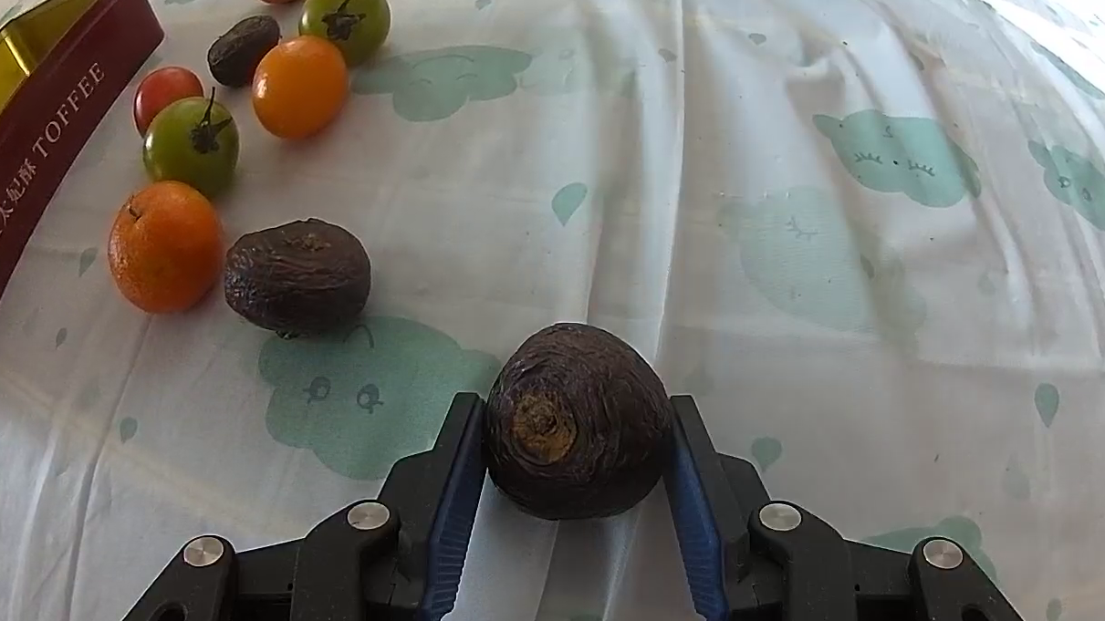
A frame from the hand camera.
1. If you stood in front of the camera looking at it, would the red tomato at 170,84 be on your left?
No
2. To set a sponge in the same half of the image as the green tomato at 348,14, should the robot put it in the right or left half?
Left
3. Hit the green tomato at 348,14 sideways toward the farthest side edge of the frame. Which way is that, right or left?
Right
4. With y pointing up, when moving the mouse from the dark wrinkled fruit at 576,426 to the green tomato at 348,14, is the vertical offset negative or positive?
Positive
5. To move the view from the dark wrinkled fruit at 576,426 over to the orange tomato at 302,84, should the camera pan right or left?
Left
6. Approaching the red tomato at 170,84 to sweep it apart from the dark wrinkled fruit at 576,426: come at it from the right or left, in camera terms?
Right
